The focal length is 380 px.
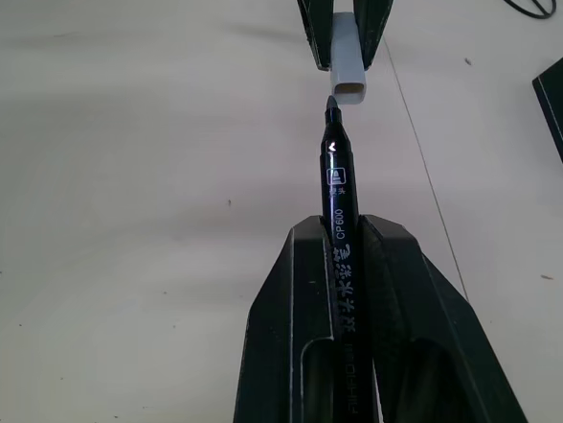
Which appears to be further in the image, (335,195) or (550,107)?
(550,107)

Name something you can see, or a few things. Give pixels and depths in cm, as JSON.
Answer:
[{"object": "marker", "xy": [336, 177], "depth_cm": 9.6}]

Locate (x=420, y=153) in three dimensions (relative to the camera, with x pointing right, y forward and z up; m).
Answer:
(0.107, 0.288, 0.044)

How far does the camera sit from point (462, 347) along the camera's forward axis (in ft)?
0.19

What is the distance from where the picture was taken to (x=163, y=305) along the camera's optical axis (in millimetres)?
192

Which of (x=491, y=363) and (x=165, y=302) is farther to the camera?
(x=165, y=302)

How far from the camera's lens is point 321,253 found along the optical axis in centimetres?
7.2

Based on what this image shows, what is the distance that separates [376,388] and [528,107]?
39.2 centimetres

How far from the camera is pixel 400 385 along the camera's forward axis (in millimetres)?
63

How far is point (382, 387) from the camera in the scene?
67 millimetres

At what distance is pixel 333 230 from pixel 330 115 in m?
0.04

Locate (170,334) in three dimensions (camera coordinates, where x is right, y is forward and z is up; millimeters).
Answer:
(-54, 187, -60)

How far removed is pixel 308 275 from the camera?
0.07 meters

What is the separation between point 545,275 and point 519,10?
33.4 cm

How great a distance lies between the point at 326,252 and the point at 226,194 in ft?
0.51

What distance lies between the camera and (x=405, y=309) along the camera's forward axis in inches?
2.40

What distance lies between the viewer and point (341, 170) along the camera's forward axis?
0.317ft

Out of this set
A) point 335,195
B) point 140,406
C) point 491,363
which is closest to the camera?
point 491,363
